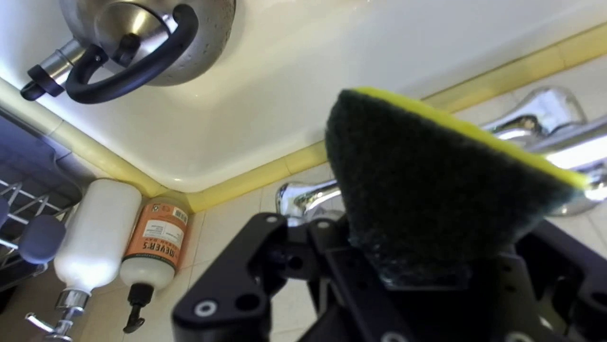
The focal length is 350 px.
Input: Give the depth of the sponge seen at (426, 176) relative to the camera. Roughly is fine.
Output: approx. 8 cm
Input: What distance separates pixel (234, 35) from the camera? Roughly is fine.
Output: approx. 51 cm
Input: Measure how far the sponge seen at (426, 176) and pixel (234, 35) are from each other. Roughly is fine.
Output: approx. 49 cm
